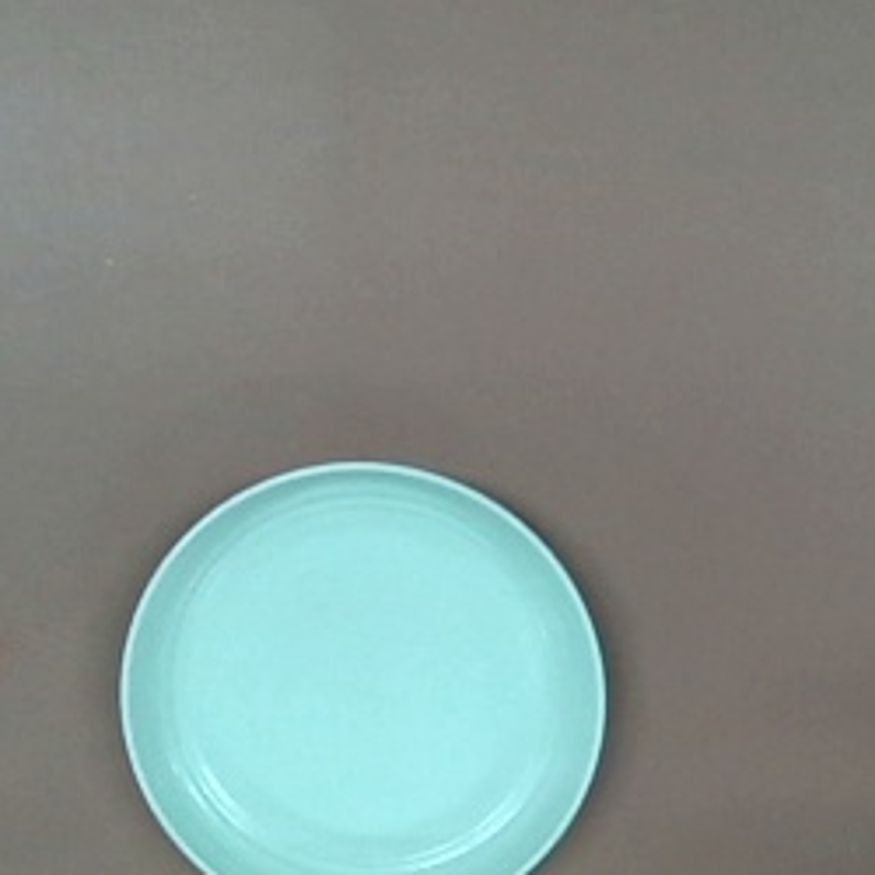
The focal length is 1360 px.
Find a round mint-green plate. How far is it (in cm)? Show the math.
Location: (362, 652)
Edges: (120, 696), (603, 696)
Size in pixels = 603 - 120 = 483 px
Physical size: about 19.9 cm
Distance = focal length * physical size / size in pixels = 1360 * 19.9 / 483 = 56.0 cm
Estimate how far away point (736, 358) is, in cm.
56.0
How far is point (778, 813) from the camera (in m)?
0.589
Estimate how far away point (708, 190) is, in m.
0.550
